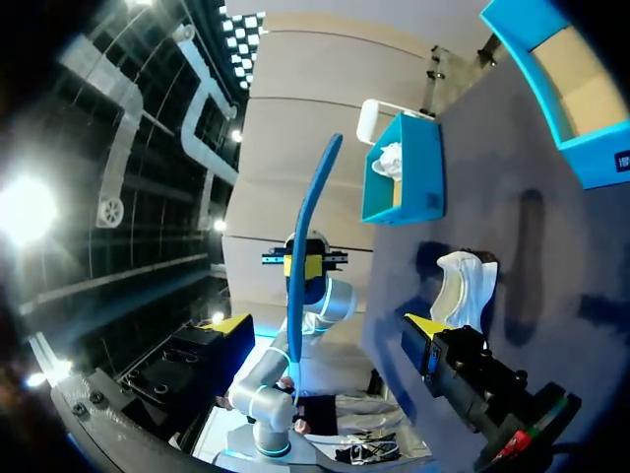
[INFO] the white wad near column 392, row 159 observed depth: 2 feet
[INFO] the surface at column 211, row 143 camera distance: 15 feet
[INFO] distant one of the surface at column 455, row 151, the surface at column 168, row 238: the surface at column 168, row 238
